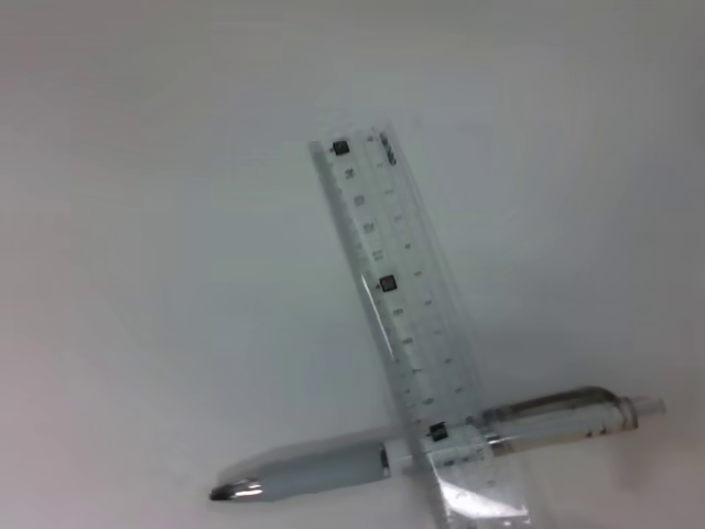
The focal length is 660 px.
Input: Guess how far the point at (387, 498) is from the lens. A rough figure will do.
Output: Close to 0.22 meters.
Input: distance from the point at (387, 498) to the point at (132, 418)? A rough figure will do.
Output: Close to 0.09 meters.
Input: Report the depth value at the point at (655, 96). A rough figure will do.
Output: I'd estimate 0.24 meters.
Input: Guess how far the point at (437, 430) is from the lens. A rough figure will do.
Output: 0.22 meters, roughly.
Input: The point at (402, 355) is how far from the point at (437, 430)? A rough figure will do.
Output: 0.03 meters
